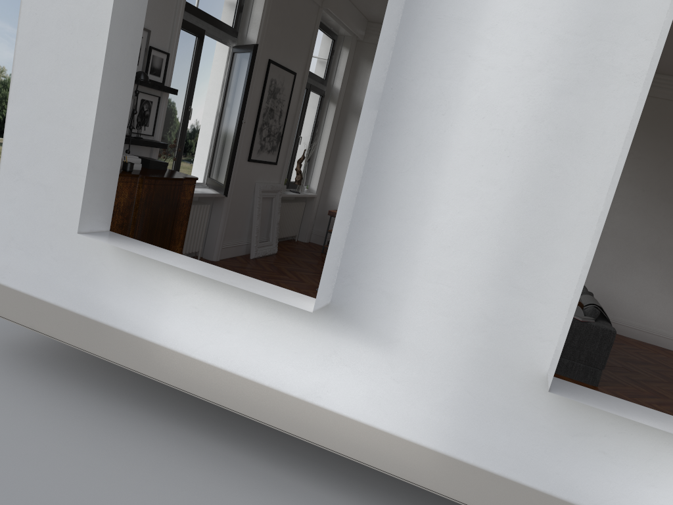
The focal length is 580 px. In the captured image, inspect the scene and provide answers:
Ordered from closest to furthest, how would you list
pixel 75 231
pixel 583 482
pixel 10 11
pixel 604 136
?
pixel 604 136 → pixel 583 482 → pixel 75 231 → pixel 10 11

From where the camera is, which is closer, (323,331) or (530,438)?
(530,438)

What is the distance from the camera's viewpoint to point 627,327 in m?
9.30

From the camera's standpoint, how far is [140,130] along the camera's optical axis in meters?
5.44

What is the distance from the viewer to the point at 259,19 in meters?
6.99

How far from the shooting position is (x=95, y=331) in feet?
13.4

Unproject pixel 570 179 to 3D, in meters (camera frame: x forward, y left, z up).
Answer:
(3.00, -1.21, 0.44)

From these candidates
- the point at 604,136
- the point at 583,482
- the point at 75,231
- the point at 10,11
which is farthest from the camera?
the point at 10,11

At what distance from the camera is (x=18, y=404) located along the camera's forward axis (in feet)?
13.0

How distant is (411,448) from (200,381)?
1.44m

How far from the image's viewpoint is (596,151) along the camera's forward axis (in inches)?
116

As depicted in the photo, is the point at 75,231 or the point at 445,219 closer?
the point at 445,219

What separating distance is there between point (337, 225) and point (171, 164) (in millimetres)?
4017

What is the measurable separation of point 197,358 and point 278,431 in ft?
3.37

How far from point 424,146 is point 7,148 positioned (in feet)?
9.79

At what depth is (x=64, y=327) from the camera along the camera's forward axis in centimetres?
416

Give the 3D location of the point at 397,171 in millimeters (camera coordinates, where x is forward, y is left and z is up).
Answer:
(3282, -346, 525)

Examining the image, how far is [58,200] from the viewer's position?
13.3ft

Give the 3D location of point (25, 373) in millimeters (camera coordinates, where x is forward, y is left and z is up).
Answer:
(4403, 2352, -820)

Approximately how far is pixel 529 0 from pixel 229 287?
235 centimetres

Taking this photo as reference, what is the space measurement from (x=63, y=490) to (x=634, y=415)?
305 cm

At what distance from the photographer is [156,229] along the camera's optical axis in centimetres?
500

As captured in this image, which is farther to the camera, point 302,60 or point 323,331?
point 302,60
